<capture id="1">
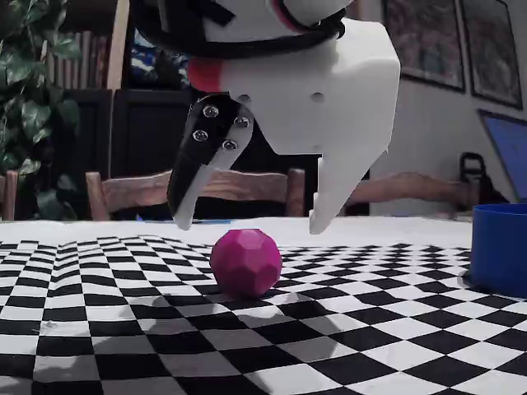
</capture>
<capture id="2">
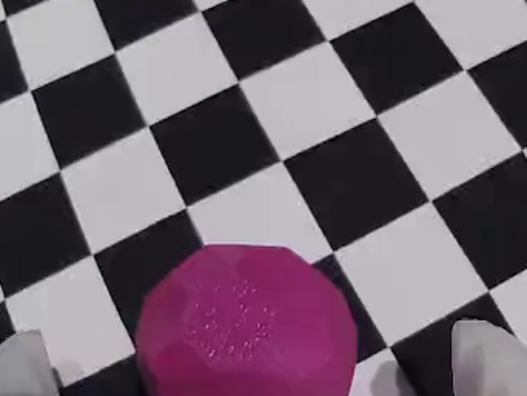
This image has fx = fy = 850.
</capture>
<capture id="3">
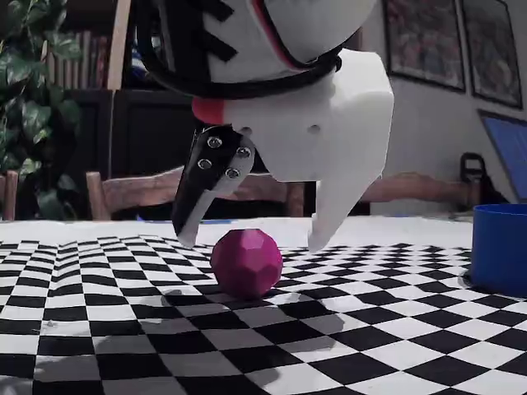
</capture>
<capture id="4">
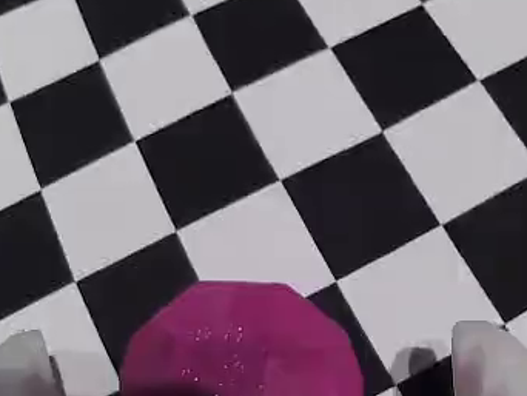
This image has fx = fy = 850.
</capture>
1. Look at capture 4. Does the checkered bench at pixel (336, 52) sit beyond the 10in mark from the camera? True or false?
false
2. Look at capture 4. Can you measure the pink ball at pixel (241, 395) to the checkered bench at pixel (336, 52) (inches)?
The distance is about 2.9in.
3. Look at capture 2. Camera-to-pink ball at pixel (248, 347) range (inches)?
That's 4.5in.
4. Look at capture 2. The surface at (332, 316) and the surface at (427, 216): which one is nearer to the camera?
The surface at (332, 316) is closer.
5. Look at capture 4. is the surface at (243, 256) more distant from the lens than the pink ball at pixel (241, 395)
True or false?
true
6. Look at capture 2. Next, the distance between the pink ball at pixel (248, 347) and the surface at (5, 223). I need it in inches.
Approximately 2.7in.
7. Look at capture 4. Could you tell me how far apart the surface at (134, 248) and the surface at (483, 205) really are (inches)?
2.4in
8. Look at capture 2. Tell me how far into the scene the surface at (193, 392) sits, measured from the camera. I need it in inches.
4.5in.
